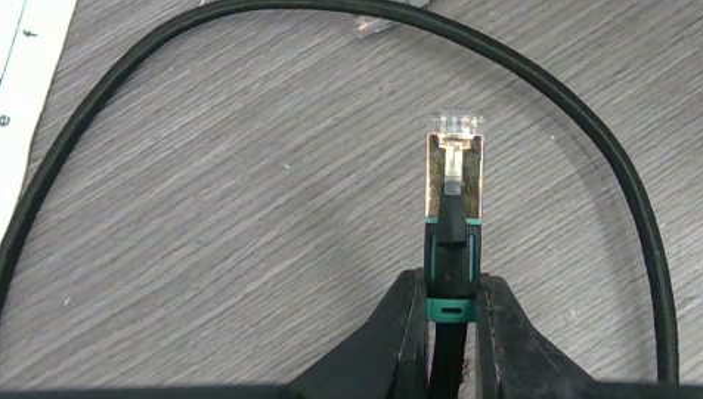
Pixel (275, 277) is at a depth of 231 mm.
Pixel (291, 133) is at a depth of 242 mm.
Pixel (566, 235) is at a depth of 211 mm.
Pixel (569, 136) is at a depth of 218 mm.
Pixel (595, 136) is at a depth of 210 mm.
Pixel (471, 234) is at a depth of 128 mm.
